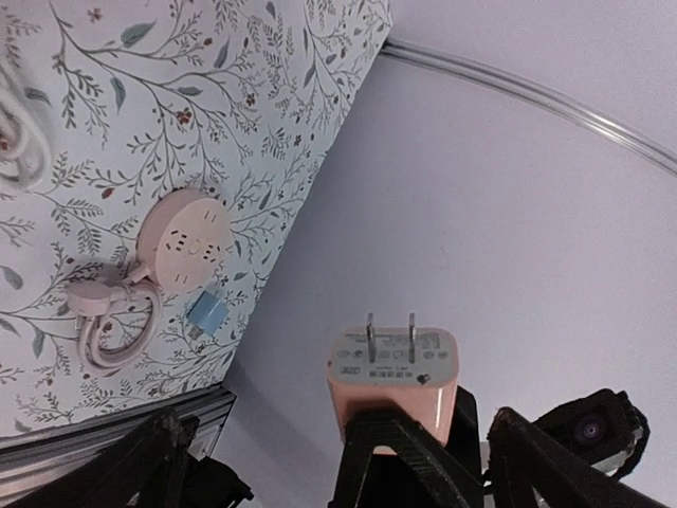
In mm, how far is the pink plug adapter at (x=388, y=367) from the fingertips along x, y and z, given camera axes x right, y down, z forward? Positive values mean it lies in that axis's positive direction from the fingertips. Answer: (15, -17, 9)
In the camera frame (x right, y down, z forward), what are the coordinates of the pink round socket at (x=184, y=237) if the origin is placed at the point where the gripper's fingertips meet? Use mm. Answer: (-136, -62, 214)
